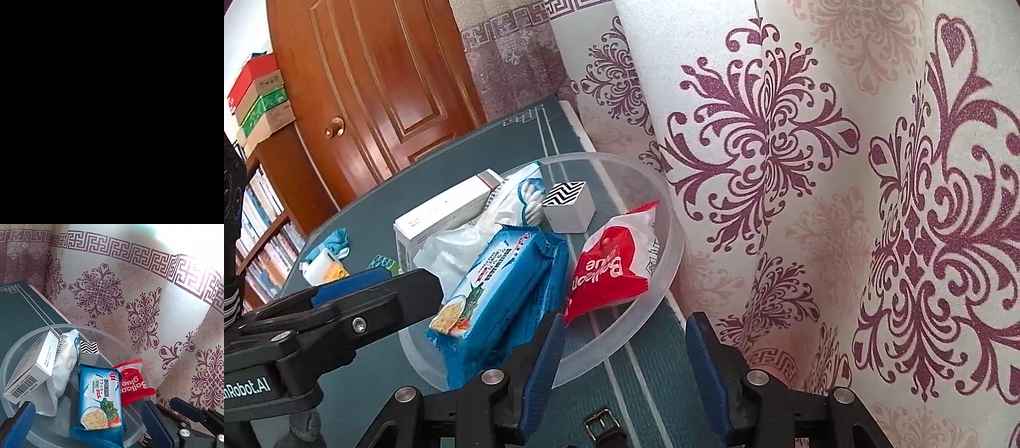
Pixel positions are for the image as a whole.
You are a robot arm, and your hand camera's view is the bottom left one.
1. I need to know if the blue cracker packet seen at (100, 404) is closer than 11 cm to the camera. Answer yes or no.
No
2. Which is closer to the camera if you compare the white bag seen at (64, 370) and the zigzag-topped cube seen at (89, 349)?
white bag
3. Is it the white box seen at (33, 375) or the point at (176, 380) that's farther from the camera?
point at (176, 380)
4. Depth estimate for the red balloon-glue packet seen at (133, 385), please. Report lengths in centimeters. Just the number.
20.6
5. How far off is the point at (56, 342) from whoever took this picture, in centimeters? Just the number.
18.3
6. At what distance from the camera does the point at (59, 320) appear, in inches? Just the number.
13.0
